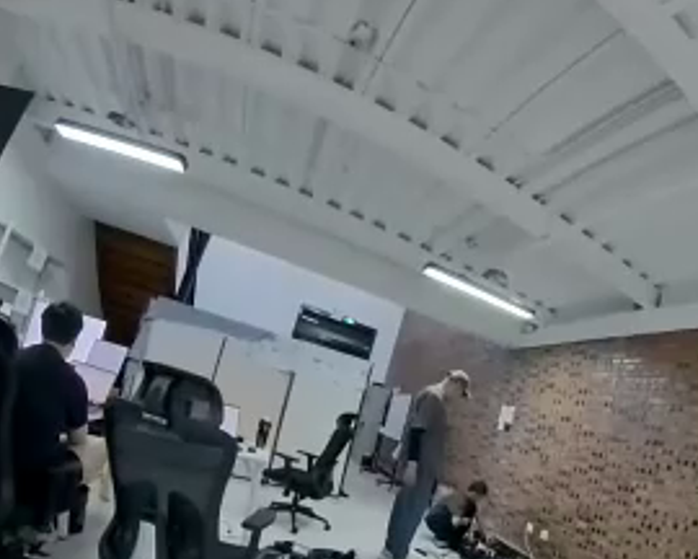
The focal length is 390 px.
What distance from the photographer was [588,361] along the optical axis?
10.673 ft

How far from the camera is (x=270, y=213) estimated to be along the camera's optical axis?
422.8 centimetres

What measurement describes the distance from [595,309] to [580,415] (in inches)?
46.37

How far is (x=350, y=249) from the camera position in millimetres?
4378

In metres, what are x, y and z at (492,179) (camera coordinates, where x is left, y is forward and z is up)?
(-0.905, 2.603, 0.708)

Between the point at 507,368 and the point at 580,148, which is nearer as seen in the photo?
the point at 580,148

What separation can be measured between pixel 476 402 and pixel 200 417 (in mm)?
4488

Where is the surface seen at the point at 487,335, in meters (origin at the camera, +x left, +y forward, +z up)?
(-1.671, 4.674, -0.645)

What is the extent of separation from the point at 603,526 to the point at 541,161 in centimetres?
282.9

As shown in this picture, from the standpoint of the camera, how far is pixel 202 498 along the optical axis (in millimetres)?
1234

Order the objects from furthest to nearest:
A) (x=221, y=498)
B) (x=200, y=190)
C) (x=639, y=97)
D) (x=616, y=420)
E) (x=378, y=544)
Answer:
(x=200, y=190) > (x=378, y=544) > (x=616, y=420) > (x=639, y=97) > (x=221, y=498)

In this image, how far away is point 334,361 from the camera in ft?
16.679

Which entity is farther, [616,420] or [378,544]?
[378,544]

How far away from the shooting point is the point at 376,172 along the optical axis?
3250mm

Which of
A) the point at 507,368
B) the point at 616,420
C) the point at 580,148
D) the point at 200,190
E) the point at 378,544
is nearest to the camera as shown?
the point at 580,148

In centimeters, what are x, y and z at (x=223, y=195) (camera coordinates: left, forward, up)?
(120.7, 414.5, 81.3)

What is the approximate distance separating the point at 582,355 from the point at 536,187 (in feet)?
6.242

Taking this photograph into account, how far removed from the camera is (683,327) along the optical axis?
7.543 ft

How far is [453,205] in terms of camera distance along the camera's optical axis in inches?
126.81

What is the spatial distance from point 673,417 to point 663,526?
2.826 feet

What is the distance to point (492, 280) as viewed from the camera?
4189mm

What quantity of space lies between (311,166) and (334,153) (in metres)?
0.357

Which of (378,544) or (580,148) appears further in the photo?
(378,544)
